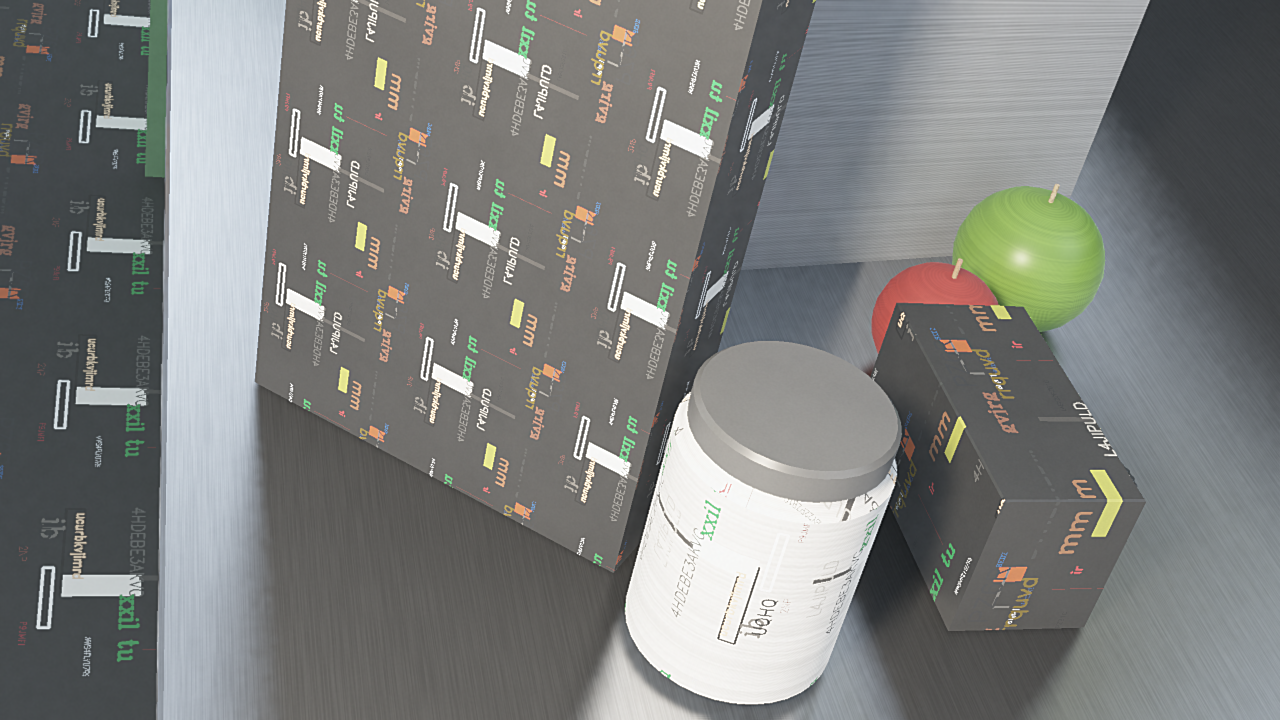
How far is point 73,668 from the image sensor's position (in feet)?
5.646

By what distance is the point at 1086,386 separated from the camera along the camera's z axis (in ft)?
2.965

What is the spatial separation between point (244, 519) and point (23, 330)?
1515 millimetres

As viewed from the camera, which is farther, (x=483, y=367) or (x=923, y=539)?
(x=923, y=539)

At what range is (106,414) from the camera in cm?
201.8

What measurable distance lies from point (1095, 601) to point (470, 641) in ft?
0.875

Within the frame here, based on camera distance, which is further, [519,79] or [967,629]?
[967,629]

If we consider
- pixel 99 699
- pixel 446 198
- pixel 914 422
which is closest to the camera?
pixel 446 198

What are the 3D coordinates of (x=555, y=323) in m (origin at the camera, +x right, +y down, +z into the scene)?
(-0.033, -0.014, 0.678)

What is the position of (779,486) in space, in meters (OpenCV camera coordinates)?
(0.049, 0.044, 0.614)

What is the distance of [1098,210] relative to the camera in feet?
3.463

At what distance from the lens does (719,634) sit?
25.78 inches

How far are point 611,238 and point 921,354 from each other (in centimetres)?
18.5

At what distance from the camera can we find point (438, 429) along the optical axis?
0.735 metres

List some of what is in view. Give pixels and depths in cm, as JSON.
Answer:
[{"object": "box", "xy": [1000, 470], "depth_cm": 70.8}]

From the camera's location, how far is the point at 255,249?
85.7 centimetres

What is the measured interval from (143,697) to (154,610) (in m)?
0.116

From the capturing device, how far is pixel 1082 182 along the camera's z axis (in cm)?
108.0
